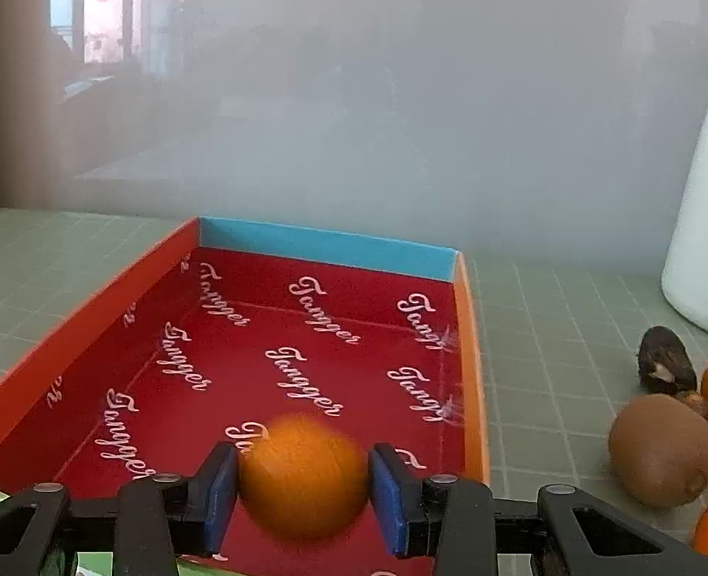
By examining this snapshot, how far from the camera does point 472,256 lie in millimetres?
481

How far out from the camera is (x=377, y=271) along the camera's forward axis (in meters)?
0.34

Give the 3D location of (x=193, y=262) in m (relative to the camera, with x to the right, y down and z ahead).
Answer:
(-0.105, -0.017, 0.340)

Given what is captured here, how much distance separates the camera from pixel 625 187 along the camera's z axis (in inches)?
18.93

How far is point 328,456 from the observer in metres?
0.13

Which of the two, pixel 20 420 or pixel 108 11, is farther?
pixel 108 11

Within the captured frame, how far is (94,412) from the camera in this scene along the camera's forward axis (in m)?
0.23

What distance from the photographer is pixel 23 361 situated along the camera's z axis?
179mm

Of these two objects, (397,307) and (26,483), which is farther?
(397,307)

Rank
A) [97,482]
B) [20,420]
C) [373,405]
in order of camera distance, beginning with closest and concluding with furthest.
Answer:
[20,420], [97,482], [373,405]

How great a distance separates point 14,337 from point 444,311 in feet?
0.92

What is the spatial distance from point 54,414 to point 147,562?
0.543 feet

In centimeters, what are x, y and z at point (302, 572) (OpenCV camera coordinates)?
(-1.8, 10.5, 17.9)

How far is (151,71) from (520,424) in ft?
1.58

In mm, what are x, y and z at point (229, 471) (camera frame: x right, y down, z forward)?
(-28, 42, 115)

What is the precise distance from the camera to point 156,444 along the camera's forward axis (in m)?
0.23

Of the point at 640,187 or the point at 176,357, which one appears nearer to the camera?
the point at 176,357

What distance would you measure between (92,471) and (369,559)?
0.414 ft

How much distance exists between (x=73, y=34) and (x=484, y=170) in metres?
0.47

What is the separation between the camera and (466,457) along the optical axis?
18.0cm

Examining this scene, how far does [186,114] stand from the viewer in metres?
0.52

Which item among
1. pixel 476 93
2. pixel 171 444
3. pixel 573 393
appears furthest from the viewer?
pixel 476 93

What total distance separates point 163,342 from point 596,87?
437 mm
